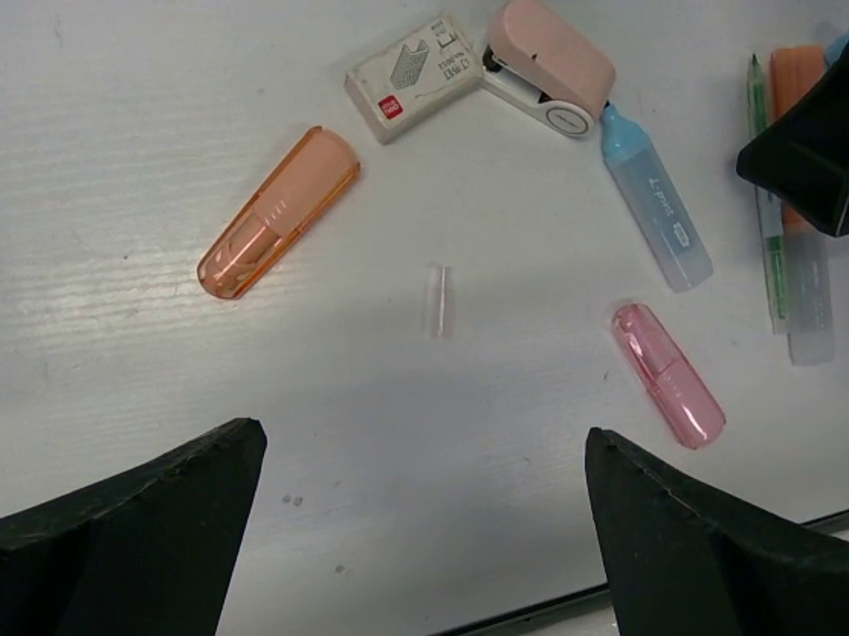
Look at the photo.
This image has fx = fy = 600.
* **breadth of the white boxed eraser (centimetres):** 3
* **the orange cap at (319, 167) est. width (centimetres):** 2
* **the white boxed eraser distance to camera (centimetres):** 25
* **the orange cap at (319, 167) camera distance (centimetres):** 25
